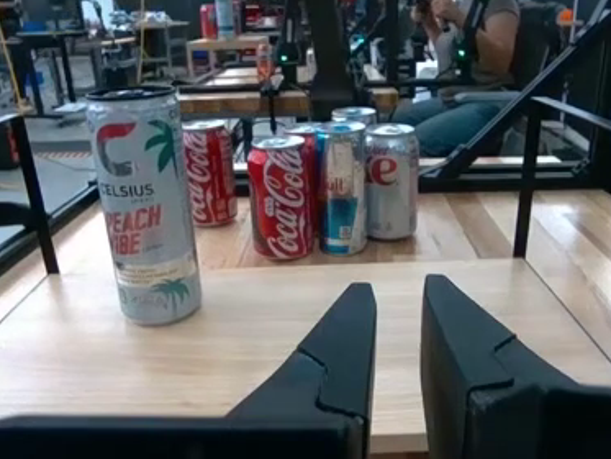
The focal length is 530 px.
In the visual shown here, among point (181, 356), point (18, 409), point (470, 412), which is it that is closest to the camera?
point (470, 412)

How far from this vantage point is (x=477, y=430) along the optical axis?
0.232 ft

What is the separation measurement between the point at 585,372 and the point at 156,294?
281mm

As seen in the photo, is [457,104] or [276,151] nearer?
[276,151]

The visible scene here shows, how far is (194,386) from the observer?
0.316 m

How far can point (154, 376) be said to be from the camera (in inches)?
12.86

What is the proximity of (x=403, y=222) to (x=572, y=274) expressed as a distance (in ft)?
0.596

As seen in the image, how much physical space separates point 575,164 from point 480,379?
0.800 m

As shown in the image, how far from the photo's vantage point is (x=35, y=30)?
14.136 feet

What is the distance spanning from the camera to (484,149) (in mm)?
743

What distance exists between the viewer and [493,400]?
2.57 inches

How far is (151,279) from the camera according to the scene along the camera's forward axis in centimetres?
37.3

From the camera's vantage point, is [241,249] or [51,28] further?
[51,28]

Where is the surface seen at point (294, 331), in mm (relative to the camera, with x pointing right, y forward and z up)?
(-7, 365, -70)

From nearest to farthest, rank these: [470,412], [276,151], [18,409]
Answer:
[470,412]
[18,409]
[276,151]

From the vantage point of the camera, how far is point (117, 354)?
349 millimetres

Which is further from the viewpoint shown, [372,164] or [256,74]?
[256,74]

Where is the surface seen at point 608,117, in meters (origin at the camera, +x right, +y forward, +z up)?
(0.417, 0.704, 0.154)

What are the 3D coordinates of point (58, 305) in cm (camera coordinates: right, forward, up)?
(-18.9, 41.4, -5.8)

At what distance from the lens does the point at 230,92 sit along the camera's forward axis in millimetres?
1855

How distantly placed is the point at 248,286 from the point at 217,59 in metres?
1.955

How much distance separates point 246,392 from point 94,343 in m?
0.122

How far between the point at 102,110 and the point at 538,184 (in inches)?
24.52
